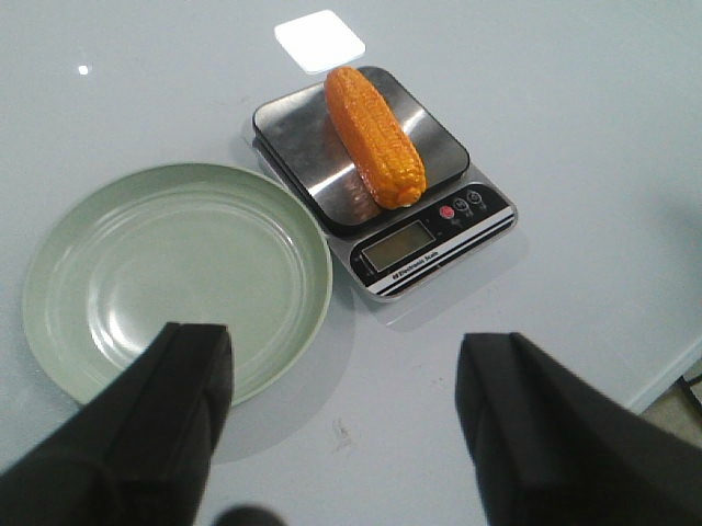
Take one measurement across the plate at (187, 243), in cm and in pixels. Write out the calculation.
Real size ≈ 19.5 cm
Opposite edges: (25, 282), (330, 285)
Size in the image = √((330 - 25)² + (285 - 282)²) = 305 px
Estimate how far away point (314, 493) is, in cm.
31.8
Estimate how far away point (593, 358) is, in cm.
38.4
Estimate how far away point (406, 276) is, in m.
0.38
